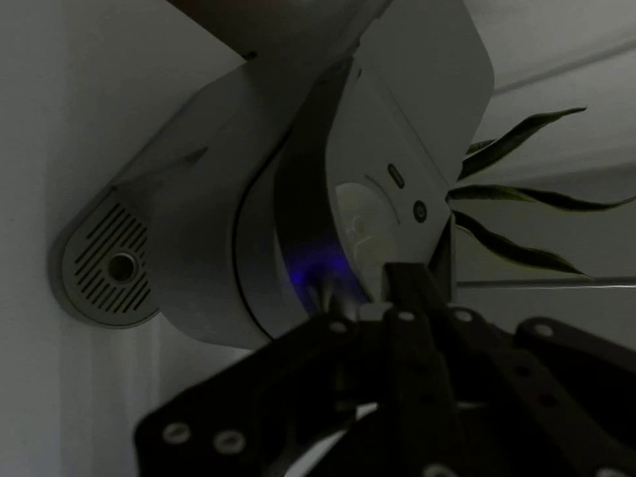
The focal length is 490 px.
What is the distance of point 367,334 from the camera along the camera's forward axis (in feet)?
0.417

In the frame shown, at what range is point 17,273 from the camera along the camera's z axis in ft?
1.325

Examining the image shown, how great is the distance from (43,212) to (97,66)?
0.495ft

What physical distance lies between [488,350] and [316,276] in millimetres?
90

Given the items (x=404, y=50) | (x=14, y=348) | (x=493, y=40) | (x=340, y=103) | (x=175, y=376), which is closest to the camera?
(x=340, y=103)

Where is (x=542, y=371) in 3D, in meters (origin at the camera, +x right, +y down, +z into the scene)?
(0.045, 0.027, 0.097)

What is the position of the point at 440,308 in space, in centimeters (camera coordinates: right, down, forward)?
(3.4, 1.9, 13.4)

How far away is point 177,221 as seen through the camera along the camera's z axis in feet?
0.855

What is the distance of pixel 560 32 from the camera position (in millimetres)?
719

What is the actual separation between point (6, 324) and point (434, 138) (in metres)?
0.362

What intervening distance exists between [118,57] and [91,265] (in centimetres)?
21.0

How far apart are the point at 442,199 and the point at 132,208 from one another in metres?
0.291

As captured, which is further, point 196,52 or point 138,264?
point 196,52

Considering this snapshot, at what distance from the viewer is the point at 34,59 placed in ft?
1.403

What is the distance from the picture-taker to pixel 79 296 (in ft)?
1.369

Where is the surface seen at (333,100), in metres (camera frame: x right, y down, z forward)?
(0.007, -0.064, 0.224)

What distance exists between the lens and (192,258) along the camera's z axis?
0.801 feet

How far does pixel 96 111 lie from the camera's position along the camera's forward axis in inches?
18.16

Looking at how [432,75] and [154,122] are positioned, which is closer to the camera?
[432,75]

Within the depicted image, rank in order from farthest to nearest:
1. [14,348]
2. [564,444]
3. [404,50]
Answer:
[14,348] > [404,50] > [564,444]

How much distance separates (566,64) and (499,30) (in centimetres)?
13.4

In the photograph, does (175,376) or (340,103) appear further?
(175,376)

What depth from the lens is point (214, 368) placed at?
523 millimetres
